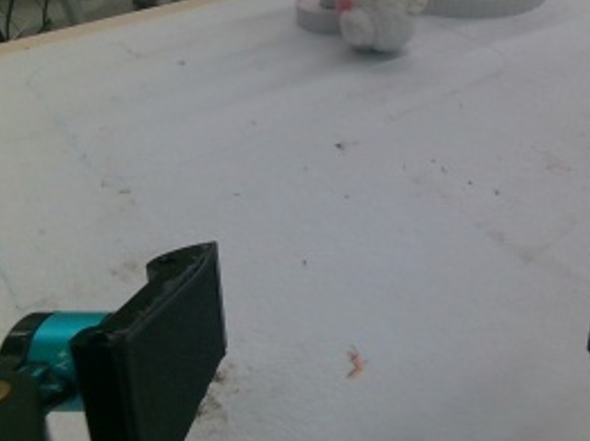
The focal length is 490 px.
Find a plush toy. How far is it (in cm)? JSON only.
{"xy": [381, 3], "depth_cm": 32.1}
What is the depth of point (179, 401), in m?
0.081
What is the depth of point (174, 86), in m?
0.319
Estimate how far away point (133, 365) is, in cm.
6.8
